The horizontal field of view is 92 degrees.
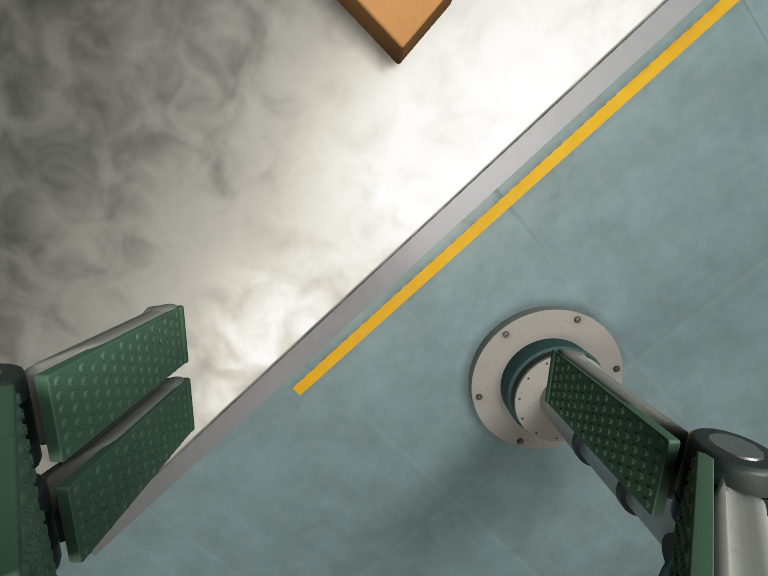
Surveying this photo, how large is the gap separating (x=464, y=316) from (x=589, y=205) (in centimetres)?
56.1

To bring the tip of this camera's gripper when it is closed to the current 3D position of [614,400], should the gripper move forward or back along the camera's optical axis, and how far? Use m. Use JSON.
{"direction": "back", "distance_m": 0.043}

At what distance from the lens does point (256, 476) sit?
1.47 meters

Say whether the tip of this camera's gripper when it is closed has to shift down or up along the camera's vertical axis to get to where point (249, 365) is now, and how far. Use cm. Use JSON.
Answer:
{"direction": "down", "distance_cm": 6.0}

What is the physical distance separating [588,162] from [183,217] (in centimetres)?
124.7

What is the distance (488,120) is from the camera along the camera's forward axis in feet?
1.35

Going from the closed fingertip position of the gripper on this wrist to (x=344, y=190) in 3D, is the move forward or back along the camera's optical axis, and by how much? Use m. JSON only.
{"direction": "forward", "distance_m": 0.253}

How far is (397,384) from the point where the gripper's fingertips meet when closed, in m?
1.26

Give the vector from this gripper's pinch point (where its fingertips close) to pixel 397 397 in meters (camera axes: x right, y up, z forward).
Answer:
(0.056, -0.374, 1.233)

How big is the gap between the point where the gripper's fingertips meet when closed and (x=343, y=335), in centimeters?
118.1

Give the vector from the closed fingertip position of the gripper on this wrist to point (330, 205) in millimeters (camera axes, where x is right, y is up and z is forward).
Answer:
(-56, 134, 257)

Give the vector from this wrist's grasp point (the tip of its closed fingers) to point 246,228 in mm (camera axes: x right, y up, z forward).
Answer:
(-154, 108, 260)

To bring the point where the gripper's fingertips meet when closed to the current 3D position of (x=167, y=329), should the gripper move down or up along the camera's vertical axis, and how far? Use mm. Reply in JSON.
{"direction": "up", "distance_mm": 22}

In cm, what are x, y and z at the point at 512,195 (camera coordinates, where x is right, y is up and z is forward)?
(42.5, 30.6, 123.1)

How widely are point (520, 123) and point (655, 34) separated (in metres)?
0.16

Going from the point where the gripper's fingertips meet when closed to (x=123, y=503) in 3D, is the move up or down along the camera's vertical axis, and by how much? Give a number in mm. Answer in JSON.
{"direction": "down", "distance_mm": 35}

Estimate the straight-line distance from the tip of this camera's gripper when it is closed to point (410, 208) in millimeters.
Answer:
294

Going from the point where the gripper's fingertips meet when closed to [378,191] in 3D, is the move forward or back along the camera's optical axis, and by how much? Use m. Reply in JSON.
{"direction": "forward", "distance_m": 0.255}

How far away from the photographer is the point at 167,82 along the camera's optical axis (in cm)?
39.2

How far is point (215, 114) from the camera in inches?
15.78
